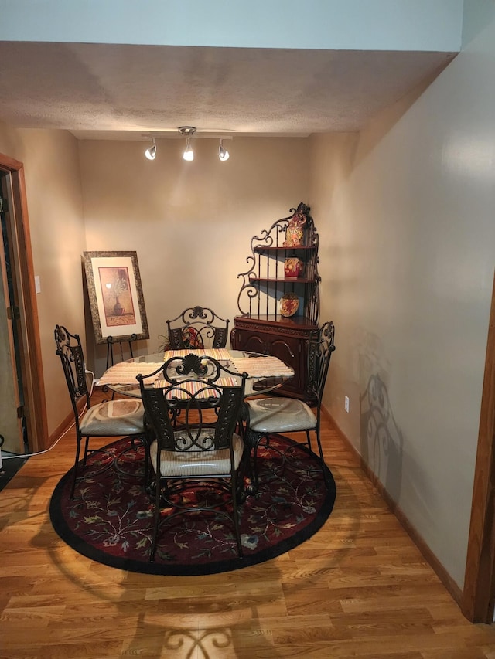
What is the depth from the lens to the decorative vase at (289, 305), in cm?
441.4
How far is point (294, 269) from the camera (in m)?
4.289
